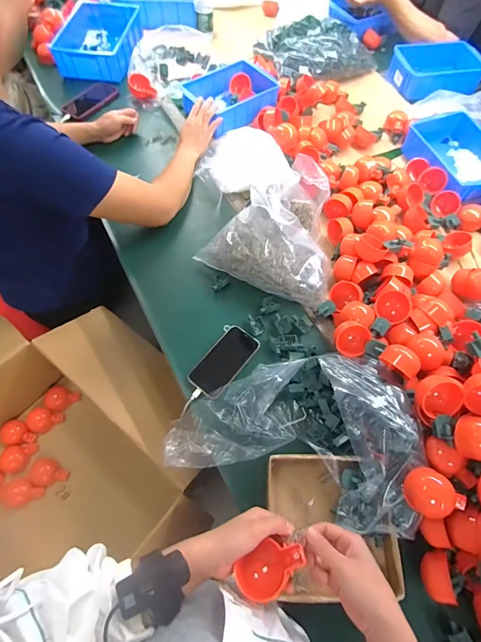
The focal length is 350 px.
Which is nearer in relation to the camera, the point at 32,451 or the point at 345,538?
the point at 345,538

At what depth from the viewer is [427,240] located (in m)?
0.76

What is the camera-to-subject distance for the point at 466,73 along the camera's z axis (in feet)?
3.40

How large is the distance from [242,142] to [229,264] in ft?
1.27

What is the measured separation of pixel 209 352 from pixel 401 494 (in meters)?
0.40

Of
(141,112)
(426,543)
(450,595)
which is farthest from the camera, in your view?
(141,112)

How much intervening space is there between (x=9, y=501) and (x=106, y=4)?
4.815 feet

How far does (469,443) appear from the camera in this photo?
49.5cm

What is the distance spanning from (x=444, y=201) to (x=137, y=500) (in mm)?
1035

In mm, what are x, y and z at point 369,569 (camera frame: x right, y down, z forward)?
(140, 270, 381)

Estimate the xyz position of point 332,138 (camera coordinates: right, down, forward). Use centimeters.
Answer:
(24.8, -49.2, 94.4)

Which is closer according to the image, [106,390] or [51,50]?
[106,390]

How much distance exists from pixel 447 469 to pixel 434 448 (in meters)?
0.03

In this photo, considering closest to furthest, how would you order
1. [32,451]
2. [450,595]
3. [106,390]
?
[450,595]
[106,390]
[32,451]

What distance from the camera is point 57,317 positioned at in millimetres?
971

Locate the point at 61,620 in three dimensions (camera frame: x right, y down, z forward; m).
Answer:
(-0.167, 0.279, 0.326)

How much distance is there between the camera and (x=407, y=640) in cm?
33.7

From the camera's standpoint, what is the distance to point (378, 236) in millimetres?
758

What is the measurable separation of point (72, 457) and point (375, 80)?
1.37m

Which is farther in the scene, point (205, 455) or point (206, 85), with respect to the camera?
point (206, 85)

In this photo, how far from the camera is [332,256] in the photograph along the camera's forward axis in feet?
2.67

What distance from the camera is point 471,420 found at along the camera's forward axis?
51.0cm

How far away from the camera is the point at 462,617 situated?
1.648ft
